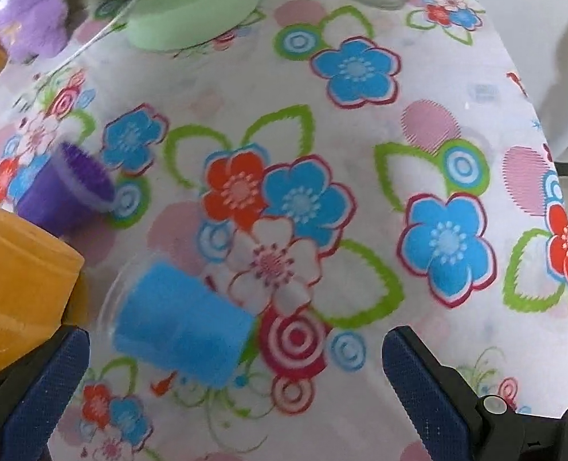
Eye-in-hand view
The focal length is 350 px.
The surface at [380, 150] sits 26.9 centimeters from the camera.
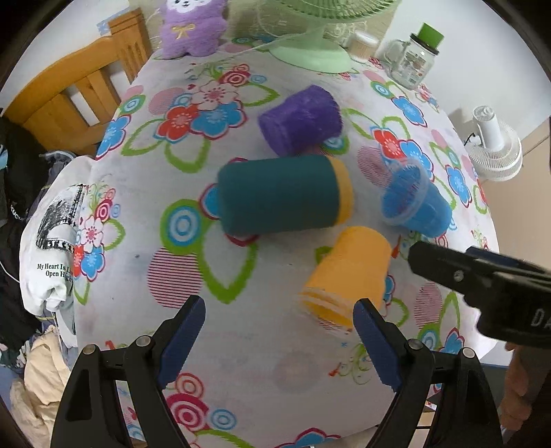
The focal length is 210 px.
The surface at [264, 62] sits 28.1 centimeters from the camera.
